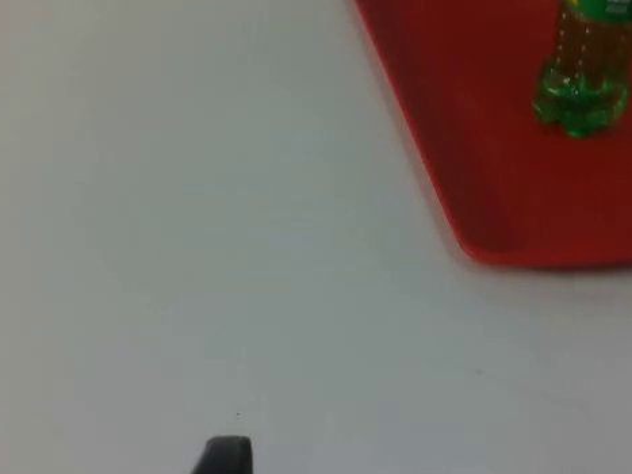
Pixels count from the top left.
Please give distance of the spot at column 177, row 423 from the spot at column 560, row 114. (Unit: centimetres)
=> 32.3
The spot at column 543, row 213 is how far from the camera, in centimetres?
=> 52.7
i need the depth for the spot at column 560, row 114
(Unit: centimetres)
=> 56.5
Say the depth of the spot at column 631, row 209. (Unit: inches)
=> 20.8
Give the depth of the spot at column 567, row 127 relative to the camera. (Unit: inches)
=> 22.4
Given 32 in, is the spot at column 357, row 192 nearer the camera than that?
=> Yes.
